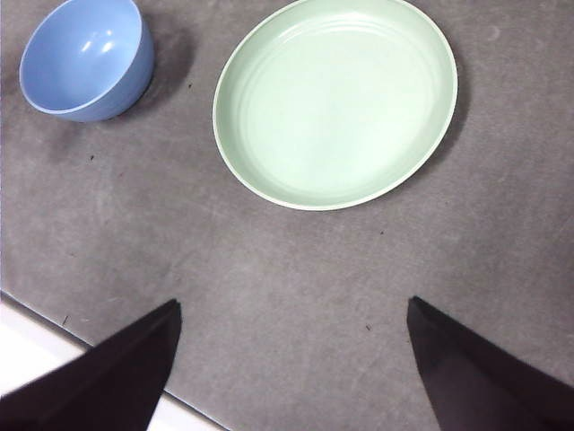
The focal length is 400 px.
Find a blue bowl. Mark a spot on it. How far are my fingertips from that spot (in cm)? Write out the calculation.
Where the fingertips would meet: at (297, 311), depth ≈ 12.3 cm
Blue bowl: at (86, 66), depth ≈ 43.7 cm
Ahead = object depth - fingertip depth = 43.7 - 12.3 = 31.4 cm
Right of the fingertips ≈ -22.4 cm
Down from the fingertips ≈ -18.8 cm
Distance = √(ahead² + right² + down²) = √(31.4² + (-22.4)² + (-18.8)²) = 42.9 cm
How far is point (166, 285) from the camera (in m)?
0.349
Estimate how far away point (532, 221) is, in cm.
28.8
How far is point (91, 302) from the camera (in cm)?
36.4
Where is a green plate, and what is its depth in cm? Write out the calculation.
Pixel: (334, 103)
Opposite edges: (213, 105), (454, 105)
Apparent span = 454 - 213 = 241 px
Physical span ≈ 20.4 cm
Distance from the camera = focal length · physical span / apparent span = 400 · 20.4 / 241 = 33.9 cm
